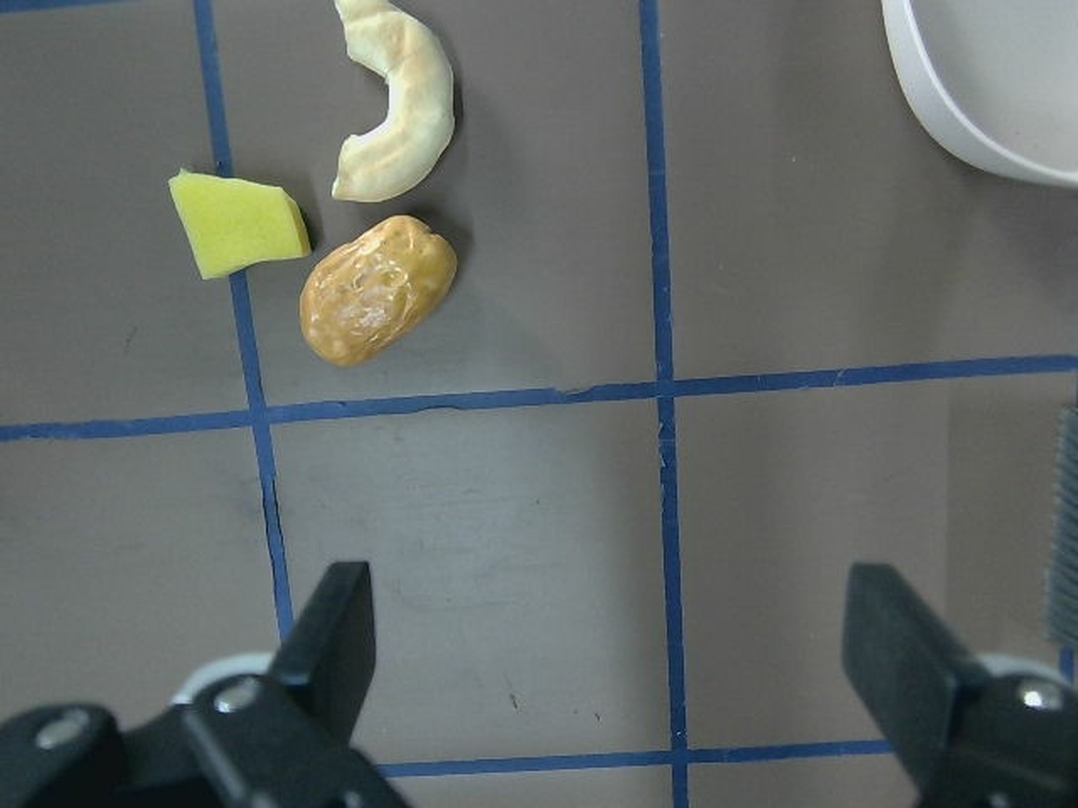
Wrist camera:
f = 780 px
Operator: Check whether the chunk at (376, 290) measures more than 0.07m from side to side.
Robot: No.
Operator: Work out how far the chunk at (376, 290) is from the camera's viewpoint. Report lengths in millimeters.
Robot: The camera is 398mm from the chunk at (376, 290).
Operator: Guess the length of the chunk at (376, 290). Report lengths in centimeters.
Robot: It measures roughly 9.1cm.
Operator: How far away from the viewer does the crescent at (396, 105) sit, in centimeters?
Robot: Somewhere near 40.3cm.
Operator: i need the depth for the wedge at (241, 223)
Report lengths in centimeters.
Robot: 41.4cm from the camera.
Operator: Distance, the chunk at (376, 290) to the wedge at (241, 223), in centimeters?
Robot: I get 8.6cm.
